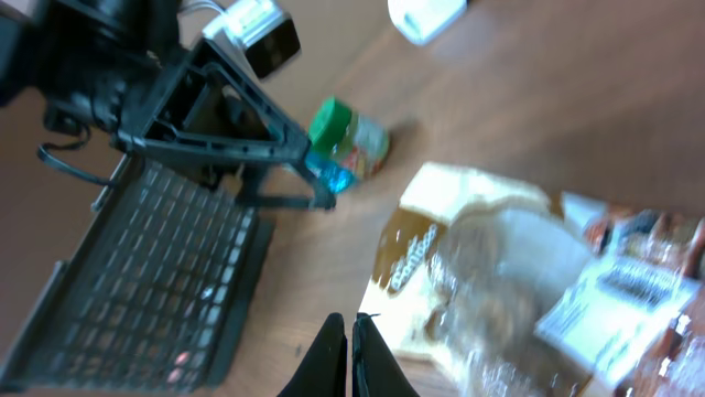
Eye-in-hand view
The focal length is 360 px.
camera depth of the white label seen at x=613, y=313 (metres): 0.14
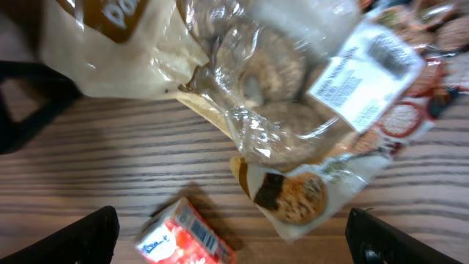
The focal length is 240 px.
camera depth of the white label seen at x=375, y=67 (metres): 0.12
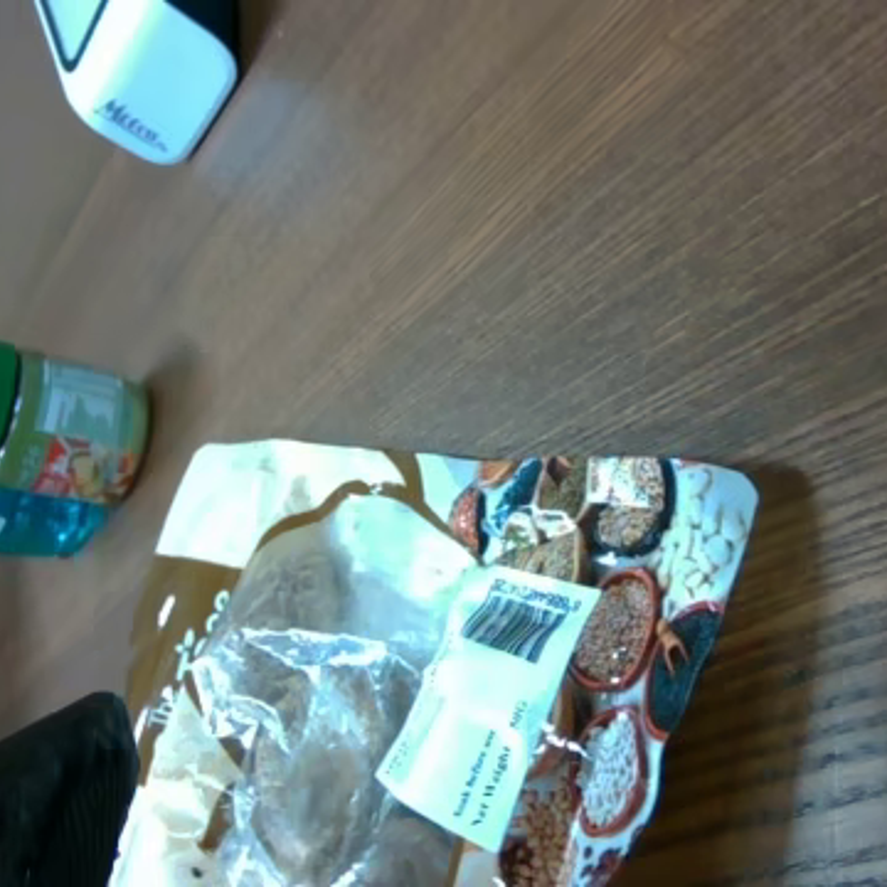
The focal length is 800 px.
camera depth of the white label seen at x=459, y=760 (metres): 0.14
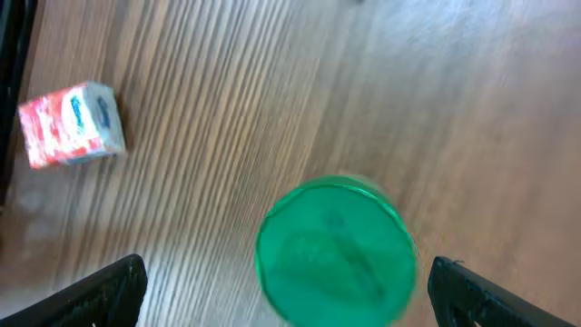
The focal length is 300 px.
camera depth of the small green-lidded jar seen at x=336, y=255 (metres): 0.11
